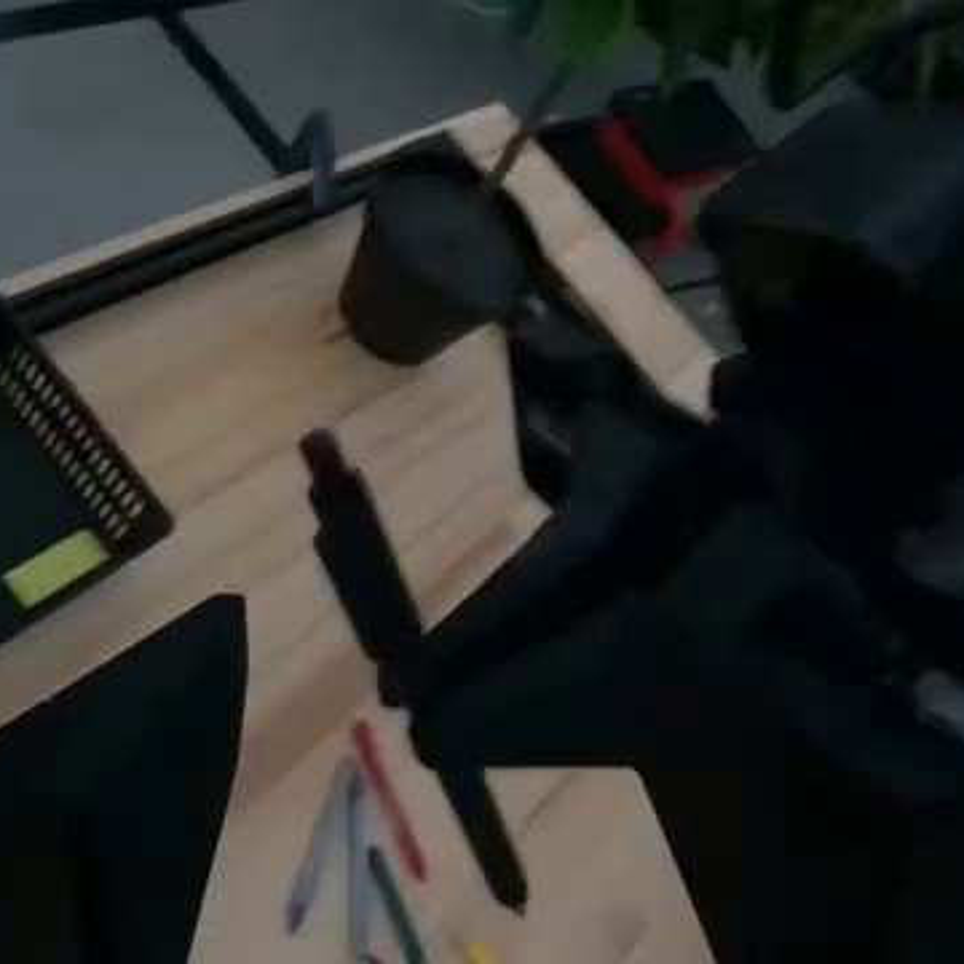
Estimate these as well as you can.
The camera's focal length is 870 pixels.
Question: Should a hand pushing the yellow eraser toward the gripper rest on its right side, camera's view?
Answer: No

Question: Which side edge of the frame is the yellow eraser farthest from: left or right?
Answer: Right

